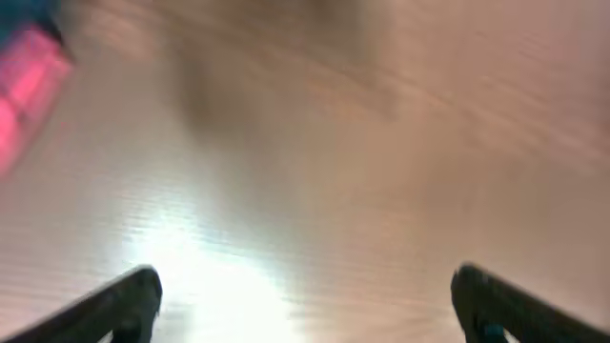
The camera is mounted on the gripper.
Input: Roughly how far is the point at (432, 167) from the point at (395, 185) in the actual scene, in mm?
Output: roughly 38mm
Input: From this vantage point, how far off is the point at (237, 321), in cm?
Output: roughly 25.1cm
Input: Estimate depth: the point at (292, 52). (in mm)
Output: roughly 219mm
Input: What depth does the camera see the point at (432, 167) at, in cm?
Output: roughly 26.8cm
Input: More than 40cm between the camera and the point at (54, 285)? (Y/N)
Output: N
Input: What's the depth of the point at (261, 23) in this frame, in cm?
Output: roughly 21.0cm
